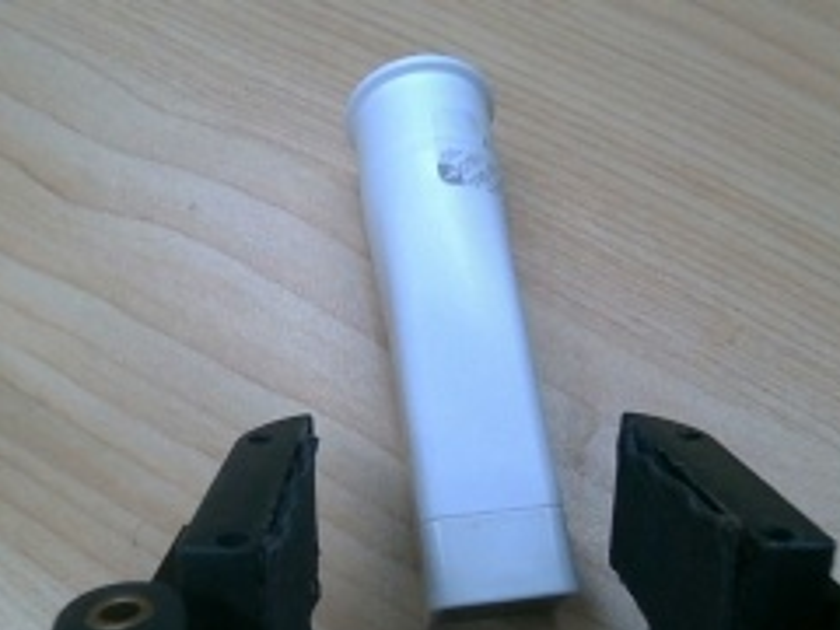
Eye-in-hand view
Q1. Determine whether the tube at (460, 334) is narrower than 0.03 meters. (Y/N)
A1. Y

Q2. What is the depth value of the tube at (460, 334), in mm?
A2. ~110 millimeters

